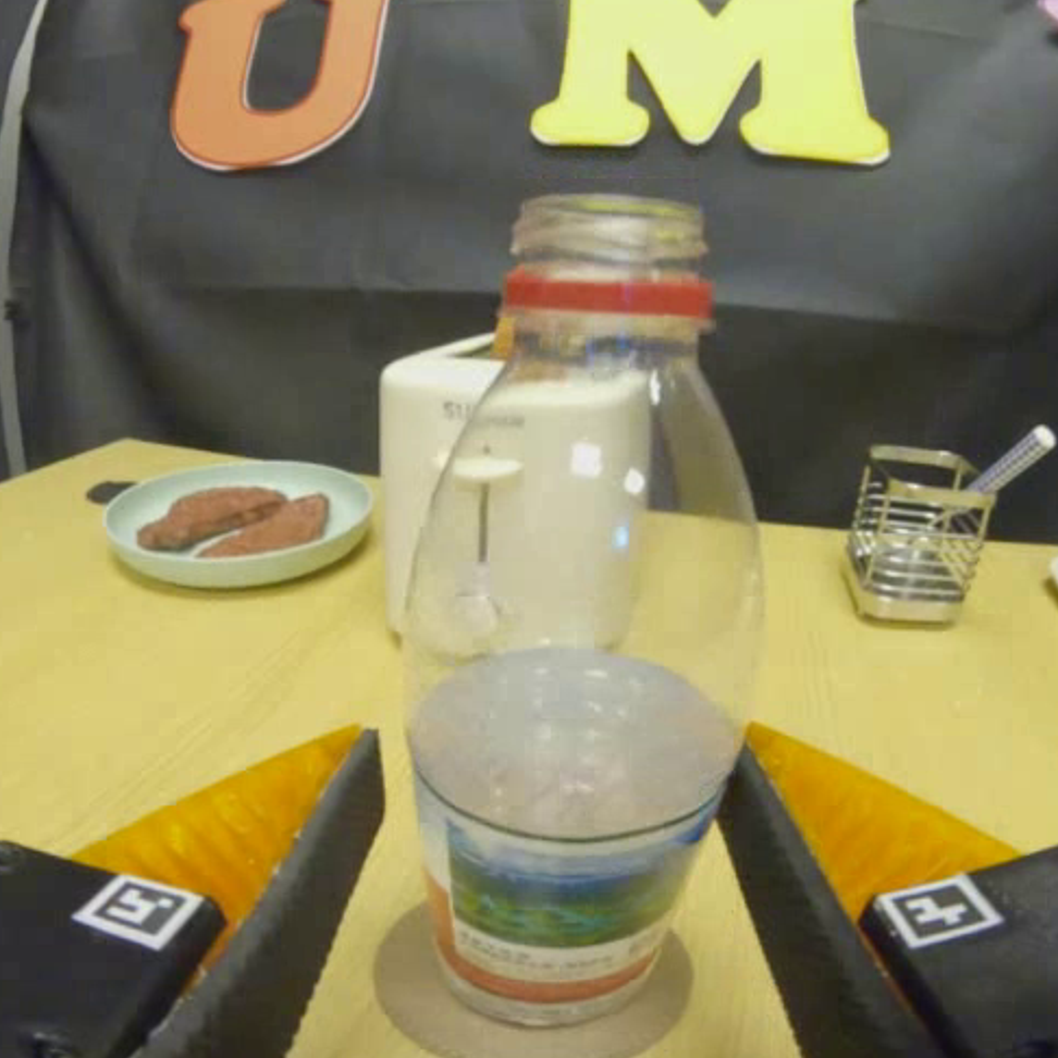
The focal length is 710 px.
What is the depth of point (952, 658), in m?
0.347
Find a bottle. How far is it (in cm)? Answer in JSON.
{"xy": [586, 595], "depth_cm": 10.0}
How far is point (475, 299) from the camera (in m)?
0.666
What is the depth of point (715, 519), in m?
0.103
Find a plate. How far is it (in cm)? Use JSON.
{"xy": [238, 475], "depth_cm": 58.7}
